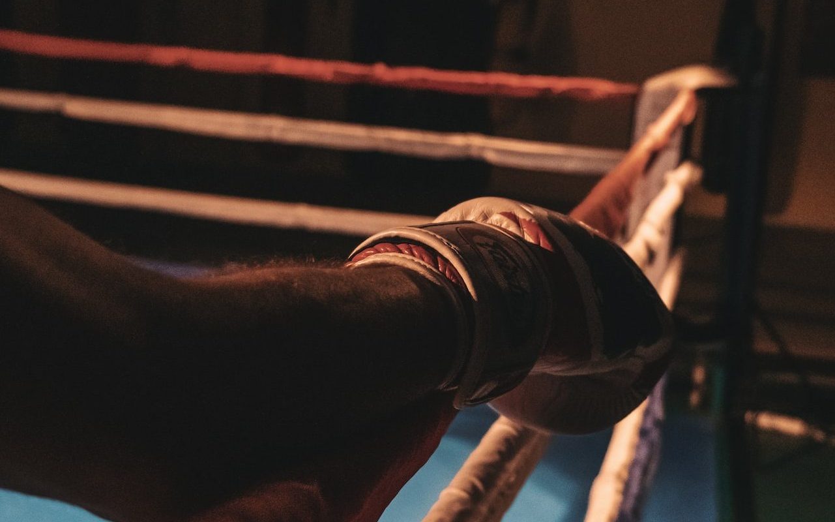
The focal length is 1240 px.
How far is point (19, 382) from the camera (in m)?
0.66
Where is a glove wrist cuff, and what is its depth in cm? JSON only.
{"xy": [478, 298], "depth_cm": 85.4}
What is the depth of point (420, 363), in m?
0.82
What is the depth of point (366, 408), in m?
0.79
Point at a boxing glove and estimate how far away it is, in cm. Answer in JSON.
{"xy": [581, 323], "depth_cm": 96.5}
